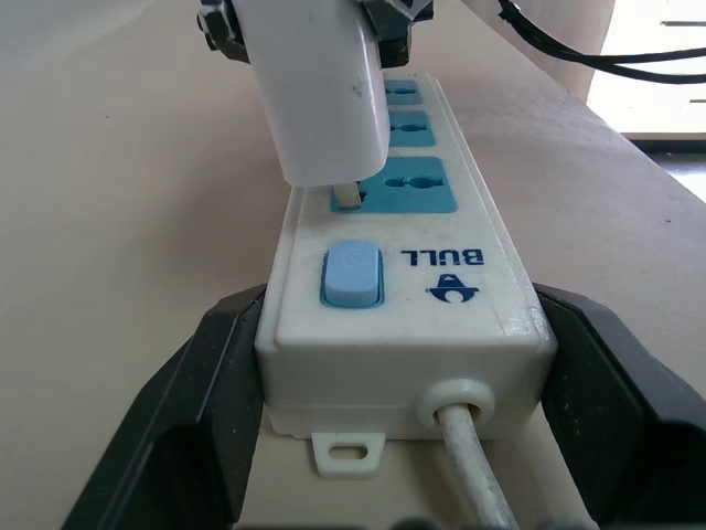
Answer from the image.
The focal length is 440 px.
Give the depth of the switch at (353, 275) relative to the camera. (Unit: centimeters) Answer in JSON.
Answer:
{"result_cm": 9.1}
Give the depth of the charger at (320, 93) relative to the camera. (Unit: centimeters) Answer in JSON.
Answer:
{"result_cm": 8.6}
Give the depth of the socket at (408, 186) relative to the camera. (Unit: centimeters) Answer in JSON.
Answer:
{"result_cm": 12.7}
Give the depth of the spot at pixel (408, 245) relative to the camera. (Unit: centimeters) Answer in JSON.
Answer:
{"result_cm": 10.4}
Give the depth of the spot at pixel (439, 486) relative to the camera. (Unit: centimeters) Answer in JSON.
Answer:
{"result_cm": 9.5}
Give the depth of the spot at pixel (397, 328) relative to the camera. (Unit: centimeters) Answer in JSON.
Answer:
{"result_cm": 8.4}
